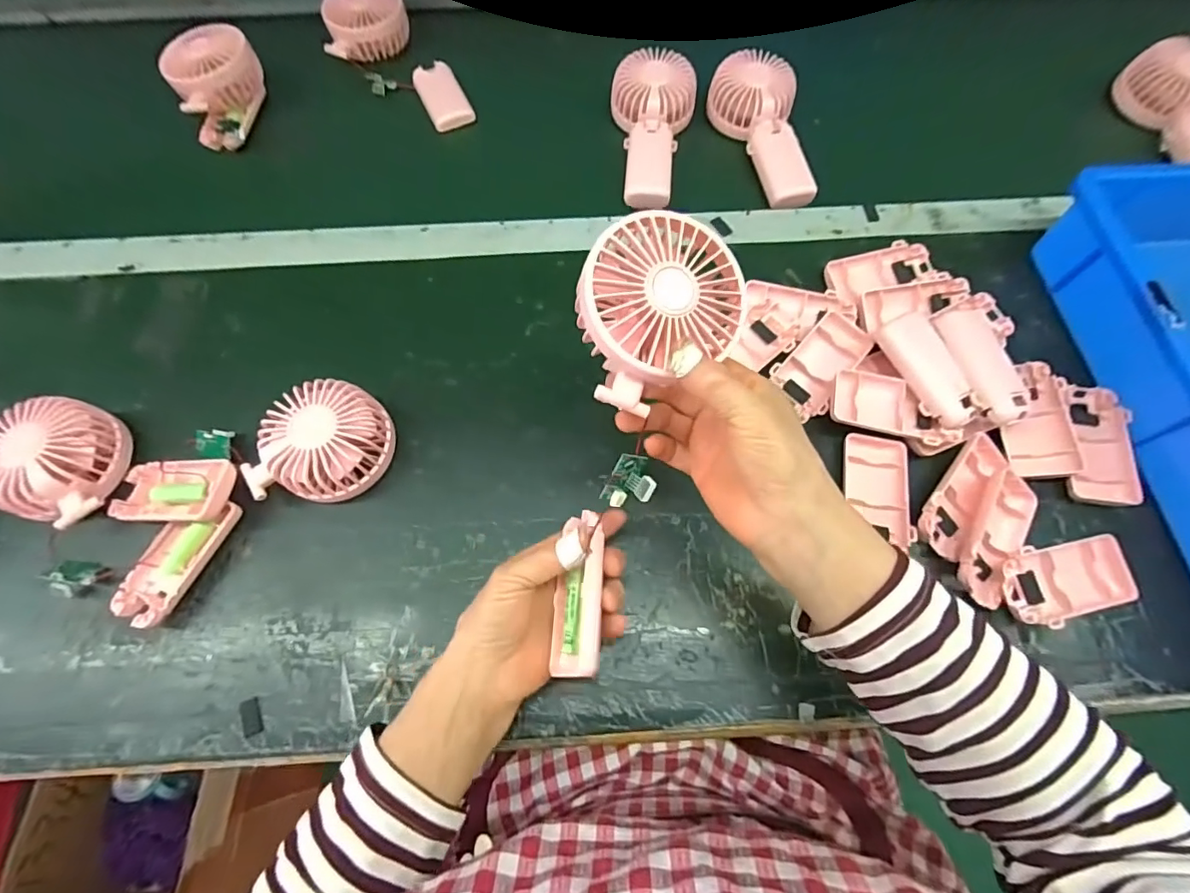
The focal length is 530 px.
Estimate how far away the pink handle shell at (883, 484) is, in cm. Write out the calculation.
Edges: (881, 437), (891, 543)
Actual size ≈ 8.0 cm
Apparent size = √((891 - 881)² + (543 - 437)²) = 106 px
Distance from the camera = focal length × actual size / apparent size = 530 × 8.0 / 106 = 40.0 cm
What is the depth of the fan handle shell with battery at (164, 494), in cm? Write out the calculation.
Edges: (111, 500), (229, 498)
Actual size ≈ 8.7 cm
Apparent size = √((229 - 111)² + (500 - 498)²) = 118 px
Distance from the camera = focal length × actual size / apparent size = 530 × 8.7 / 118 = 39.1 cm
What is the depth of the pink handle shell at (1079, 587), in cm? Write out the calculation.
Edges: (1004, 601), (1125, 557)
Actual size ≈ 9.0 cm
Apparent size = √((1125 - 1004)² + (601 - 557)²) = 129 px
Distance from the camera = focal length × actual size / apparent size = 530 × 9.0 / 129 = 37.0 cm
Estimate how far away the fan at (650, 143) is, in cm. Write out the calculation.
Edges: (653, 48), (653, 209)
Actual size ≈ 16.4 cm
Apparent size = 209 - 48 = 161 px
Distance from the camera = focal length × actual size / apparent size = 530 × 16.4 / 161 = 54.0 cm
